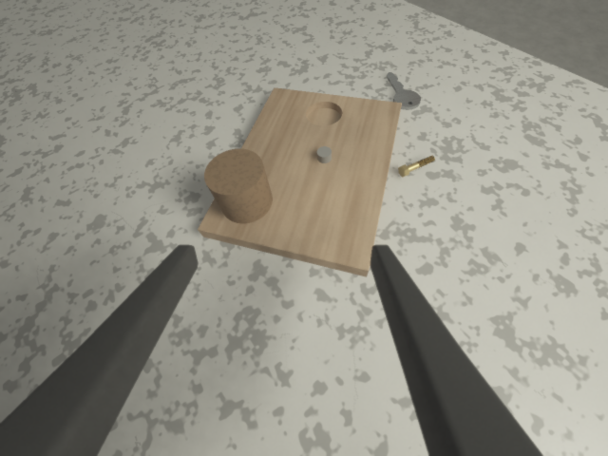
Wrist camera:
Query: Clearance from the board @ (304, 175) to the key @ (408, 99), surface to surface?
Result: 0.006 meters
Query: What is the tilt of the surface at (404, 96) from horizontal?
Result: 0°
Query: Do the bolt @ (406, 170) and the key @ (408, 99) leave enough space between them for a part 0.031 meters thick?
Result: Yes
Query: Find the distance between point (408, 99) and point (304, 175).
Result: 0.122 meters
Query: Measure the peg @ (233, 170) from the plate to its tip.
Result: 0.031 meters
